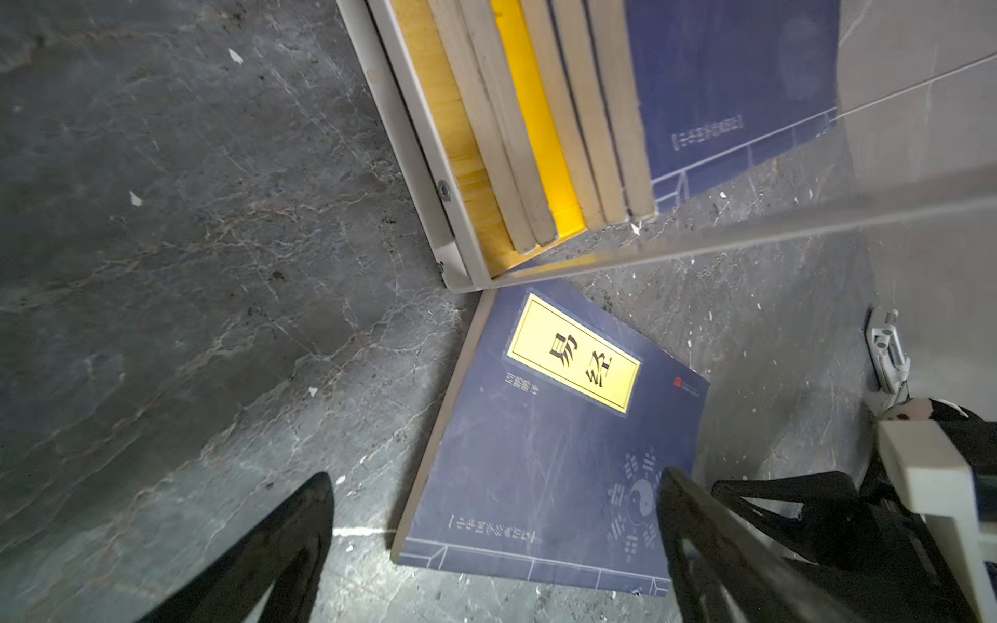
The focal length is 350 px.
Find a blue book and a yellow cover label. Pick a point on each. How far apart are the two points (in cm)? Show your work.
Blue book: pixel (573, 407), depth ≈ 19.0 cm
Yellow cover label: pixel (555, 344), depth ≈ 18.4 cm
Gap in the image plane ≈ 3.5 cm
Depth gap = 19.0 - 18.4 = 0.6 cm
Straight-line distance = √(gap in the image plane² + depth gap²) = √(3.5² + 0.6²) = 3.6 cm
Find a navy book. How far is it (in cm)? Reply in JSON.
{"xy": [735, 63], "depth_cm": 12.7}
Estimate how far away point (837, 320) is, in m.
0.433
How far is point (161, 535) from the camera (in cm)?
10.8
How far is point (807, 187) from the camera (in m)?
0.408
